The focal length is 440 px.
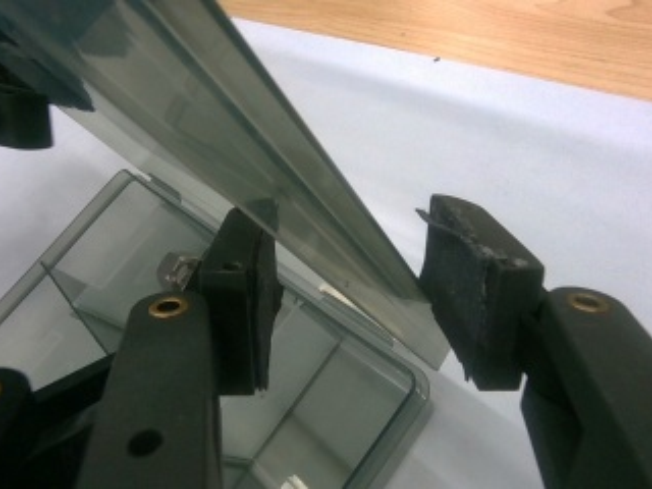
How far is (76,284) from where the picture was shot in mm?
230

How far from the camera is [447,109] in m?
0.226

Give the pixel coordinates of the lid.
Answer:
[225,131]

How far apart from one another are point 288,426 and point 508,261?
0.426 ft

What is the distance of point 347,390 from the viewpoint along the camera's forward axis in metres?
0.174

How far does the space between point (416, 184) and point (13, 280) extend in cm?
27.6

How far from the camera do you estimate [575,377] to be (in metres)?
0.062

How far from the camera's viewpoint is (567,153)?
0.620ft

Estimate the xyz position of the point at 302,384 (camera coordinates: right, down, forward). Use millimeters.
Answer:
(-10, 57, 181)

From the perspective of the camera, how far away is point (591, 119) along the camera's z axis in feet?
0.633

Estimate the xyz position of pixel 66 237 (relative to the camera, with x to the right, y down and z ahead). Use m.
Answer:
(-0.137, -0.004, 0.230)

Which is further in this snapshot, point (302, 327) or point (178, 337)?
point (302, 327)

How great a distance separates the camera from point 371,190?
0.219 meters

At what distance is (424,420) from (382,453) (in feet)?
0.065

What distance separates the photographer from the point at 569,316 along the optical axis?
2.75 inches

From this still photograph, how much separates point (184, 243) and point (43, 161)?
22.8 cm

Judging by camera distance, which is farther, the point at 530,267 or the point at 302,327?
the point at 302,327

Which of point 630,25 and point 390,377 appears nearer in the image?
point 390,377
